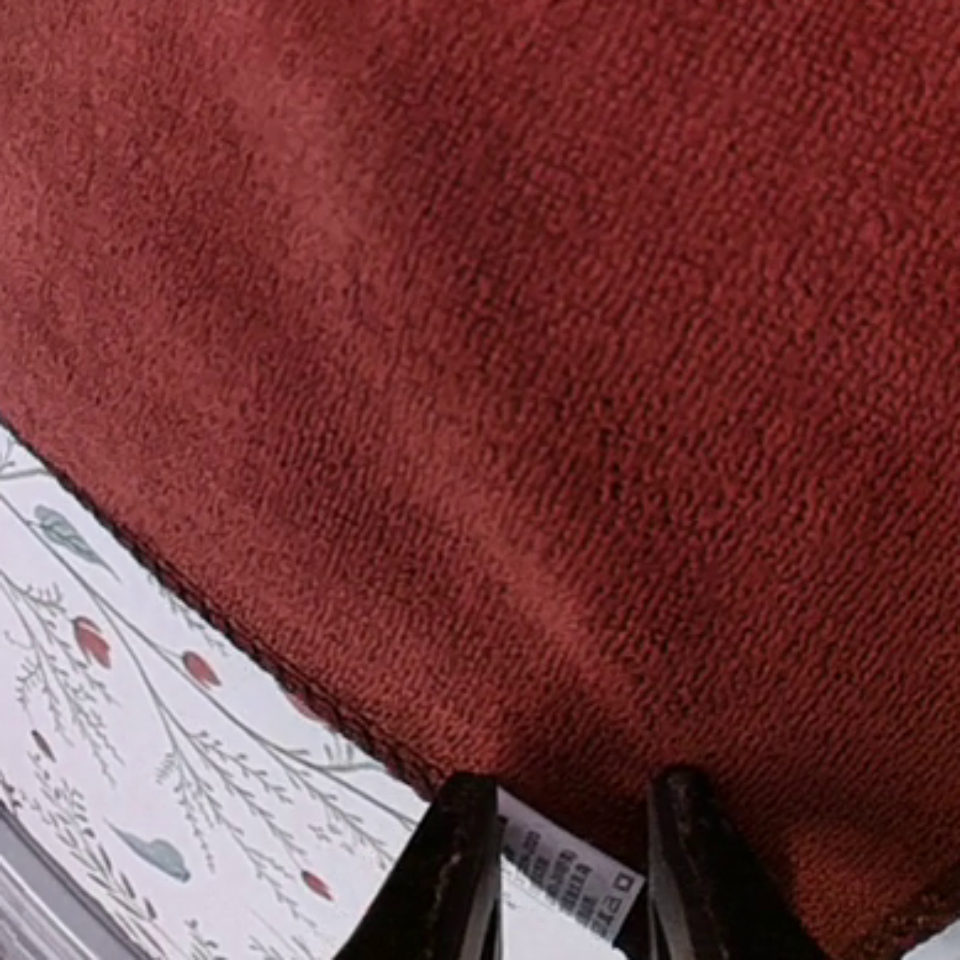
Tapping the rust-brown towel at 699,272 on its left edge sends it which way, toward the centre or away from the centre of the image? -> away from the centre
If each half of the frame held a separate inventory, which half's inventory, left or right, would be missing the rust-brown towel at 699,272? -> left
